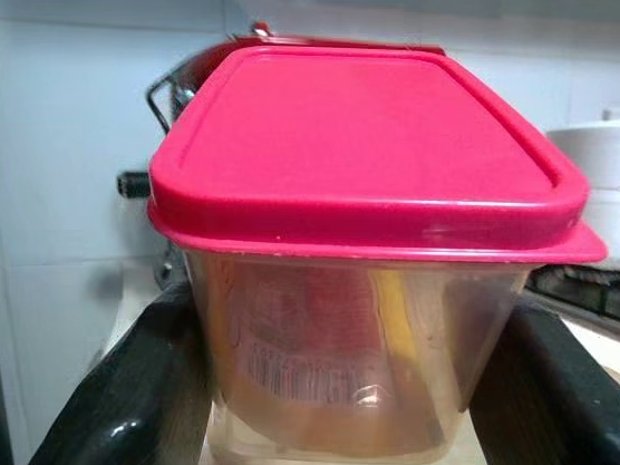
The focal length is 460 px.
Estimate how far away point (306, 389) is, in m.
0.08
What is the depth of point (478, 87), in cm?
9.6
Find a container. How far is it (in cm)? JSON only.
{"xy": [361, 207], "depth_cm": 5.5}
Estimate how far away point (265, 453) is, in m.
0.10
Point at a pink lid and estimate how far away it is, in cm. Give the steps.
Location: (312, 152)
Opposite edges: (161, 146), (569, 161)
Size in pixels = sqrt((569 - 161)^2 + (161 - 146)^2) = 408 px
Physical size ≈ 6.1 cm
Depth = focal length * physical size / size in pixels = 460 * 6.1 / 408 = 6.9 cm
